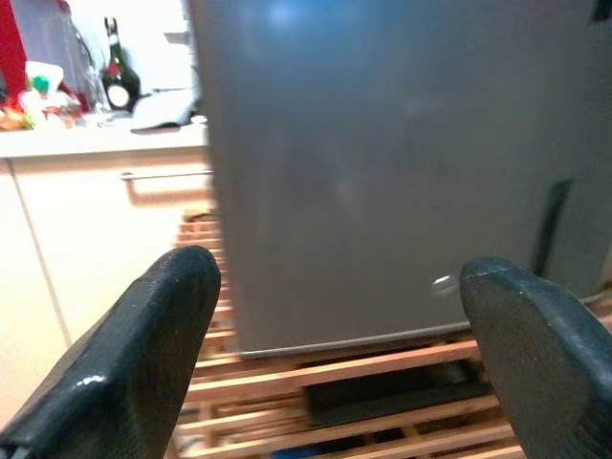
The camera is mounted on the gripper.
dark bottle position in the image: x=116, y=80
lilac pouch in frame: no
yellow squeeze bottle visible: no
